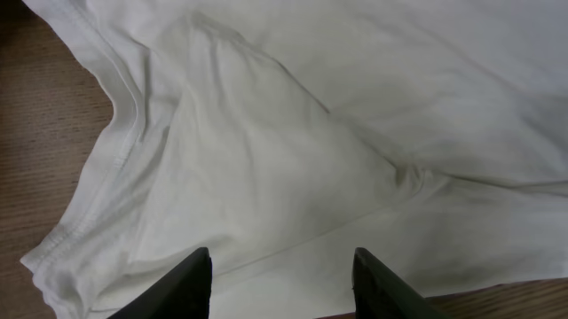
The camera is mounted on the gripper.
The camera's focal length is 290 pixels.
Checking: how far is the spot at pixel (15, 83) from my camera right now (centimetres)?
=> 17.2 centimetres.
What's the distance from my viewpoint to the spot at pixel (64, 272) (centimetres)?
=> 18.4 centimetres.
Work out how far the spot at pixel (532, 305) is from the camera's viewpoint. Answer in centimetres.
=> 26.7 centimetres.
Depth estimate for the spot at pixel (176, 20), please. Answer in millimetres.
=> 188 millimetres.
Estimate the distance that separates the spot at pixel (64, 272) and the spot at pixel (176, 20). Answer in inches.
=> 7.1 inches.
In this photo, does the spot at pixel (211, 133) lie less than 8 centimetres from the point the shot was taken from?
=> No.
